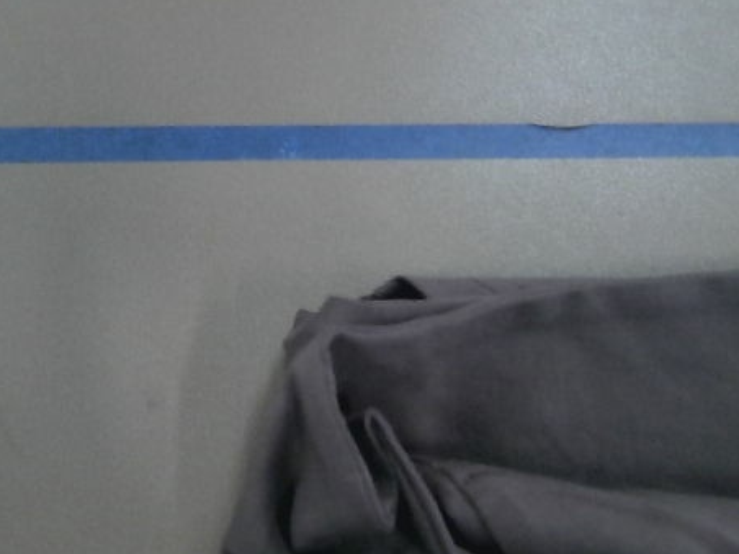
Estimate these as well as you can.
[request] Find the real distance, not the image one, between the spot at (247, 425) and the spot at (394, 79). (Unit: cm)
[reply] 10.6 cm
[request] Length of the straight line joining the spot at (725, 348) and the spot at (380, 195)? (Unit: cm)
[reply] 9.7 cm
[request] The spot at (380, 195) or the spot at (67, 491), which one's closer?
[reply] the spot at (67, 491)
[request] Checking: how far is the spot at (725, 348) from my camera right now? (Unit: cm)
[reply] 19.2 cm
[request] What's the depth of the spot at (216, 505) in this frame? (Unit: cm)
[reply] 17.4 cm
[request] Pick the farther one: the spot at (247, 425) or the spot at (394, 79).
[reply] the spot at (394, 79)
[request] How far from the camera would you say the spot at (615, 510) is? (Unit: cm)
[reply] 16.6 cm
